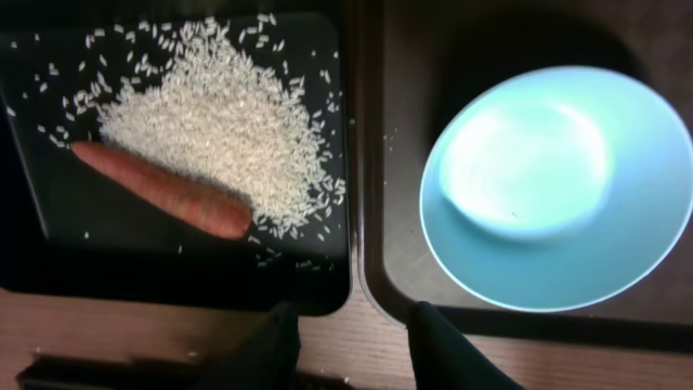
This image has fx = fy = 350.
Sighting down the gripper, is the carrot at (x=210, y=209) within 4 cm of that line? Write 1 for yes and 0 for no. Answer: 0
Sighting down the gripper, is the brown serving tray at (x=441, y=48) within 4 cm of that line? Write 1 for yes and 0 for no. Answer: 0
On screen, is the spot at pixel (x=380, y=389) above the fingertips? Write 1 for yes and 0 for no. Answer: 0
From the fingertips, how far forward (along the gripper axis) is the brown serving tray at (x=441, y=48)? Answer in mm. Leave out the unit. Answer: 139
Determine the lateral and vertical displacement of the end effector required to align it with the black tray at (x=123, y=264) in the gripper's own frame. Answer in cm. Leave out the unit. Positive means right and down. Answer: -17.7, 9.8
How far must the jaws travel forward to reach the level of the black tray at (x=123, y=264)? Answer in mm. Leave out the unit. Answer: 151
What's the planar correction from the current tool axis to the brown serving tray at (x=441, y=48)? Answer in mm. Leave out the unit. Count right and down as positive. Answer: 51, -60
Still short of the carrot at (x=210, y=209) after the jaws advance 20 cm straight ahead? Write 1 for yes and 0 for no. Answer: 0
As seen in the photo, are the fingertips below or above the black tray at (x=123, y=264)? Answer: below
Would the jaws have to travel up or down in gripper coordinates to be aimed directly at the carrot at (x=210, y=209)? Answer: down
